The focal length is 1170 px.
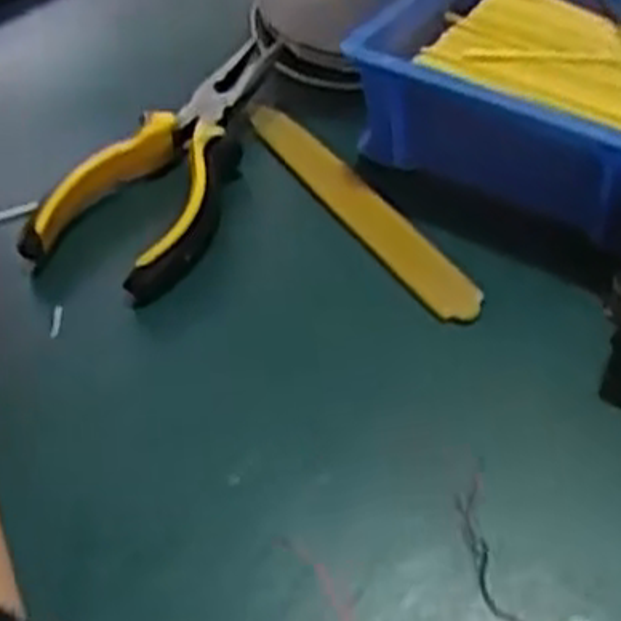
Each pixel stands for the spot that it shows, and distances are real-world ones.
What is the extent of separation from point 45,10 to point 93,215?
0.17m

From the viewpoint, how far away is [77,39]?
59.5 cm

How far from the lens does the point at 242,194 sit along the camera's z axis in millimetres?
495

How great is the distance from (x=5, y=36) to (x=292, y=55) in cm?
14.6

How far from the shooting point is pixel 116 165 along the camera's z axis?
1.586 ft

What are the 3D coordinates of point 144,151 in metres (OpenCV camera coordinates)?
(-0.068, -0.065, 0.488)

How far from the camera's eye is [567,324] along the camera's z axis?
421mm

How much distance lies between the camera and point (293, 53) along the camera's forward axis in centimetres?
55.8

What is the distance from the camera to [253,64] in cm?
53.2

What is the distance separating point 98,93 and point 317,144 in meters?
0.13

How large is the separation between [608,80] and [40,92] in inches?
10.85

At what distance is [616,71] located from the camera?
1.515ft

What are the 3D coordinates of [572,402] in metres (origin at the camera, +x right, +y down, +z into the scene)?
(0.092, 0.032, 0.404)

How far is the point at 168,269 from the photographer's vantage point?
0.45 m

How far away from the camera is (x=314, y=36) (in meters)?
0.55

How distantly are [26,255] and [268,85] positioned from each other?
0.463 feet

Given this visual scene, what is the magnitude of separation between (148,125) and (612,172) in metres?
0.19

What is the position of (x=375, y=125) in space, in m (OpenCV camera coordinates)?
(0.028, -0.078, 0.498)
